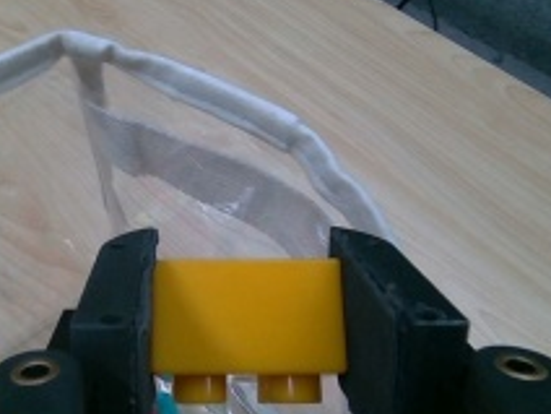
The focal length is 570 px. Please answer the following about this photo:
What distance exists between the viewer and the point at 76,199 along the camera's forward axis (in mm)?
373

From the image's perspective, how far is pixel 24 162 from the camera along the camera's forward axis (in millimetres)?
387

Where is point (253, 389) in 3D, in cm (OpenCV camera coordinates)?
(-1.3, 10.2, 31.3)

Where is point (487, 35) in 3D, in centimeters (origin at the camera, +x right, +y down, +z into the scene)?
(50.7, -41.6, 148.5)

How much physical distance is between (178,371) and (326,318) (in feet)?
0.086

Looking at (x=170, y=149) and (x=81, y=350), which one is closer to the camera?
(x=81, y=350)

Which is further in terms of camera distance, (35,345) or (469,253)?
(469,253)

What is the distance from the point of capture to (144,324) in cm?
7.8

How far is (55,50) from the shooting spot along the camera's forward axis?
16.1 cm

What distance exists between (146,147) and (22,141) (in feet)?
0.807

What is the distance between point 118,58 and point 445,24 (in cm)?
146.7

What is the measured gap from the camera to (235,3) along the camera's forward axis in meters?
0.496

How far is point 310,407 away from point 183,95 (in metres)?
0.208

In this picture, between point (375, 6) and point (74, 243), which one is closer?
point (74, 243)

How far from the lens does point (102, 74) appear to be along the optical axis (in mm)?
182

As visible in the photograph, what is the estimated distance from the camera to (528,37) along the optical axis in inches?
58.47

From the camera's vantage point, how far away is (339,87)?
450 mm
